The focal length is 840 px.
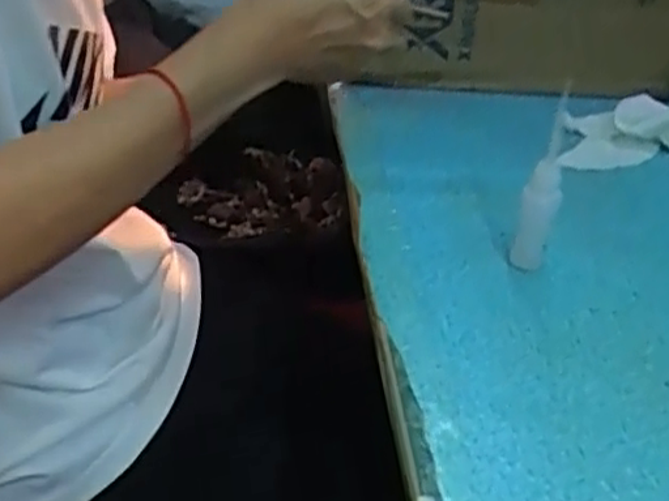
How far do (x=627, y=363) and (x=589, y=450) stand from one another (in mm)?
74

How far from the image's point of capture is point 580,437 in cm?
38.1

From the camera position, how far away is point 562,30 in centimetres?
69.9

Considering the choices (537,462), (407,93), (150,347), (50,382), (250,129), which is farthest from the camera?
(250,129)

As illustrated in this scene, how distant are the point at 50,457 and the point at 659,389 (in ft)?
1.167

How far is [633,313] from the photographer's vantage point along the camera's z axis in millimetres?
465

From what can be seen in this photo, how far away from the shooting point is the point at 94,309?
1.865 feet

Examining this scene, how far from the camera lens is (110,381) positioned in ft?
1.832

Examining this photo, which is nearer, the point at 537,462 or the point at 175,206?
the point at 537,462

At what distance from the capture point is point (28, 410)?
20.54 inches

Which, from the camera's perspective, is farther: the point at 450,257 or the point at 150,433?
the point at 150,433

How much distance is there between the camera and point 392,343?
43.9 cm

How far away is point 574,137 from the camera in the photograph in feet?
2.114

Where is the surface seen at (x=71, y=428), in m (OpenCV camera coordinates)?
(-0.165, 0.112, 0.531)

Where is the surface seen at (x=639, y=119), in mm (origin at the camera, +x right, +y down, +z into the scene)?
(234, -101, 639)

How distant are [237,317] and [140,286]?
0.118 metres

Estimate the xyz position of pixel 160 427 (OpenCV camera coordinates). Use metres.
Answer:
(-0.116, 0.118, 0.561)

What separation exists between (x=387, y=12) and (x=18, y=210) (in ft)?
0.741

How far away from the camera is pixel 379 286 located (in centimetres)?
47.6

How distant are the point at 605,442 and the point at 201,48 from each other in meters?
0.268

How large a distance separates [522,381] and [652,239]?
17.3cm

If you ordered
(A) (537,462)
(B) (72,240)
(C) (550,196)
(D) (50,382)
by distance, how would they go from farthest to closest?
(D) (50,382)
(C) (550,196)
(B) (72,240)
(A) (537,462)

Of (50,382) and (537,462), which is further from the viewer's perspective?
(50,382)
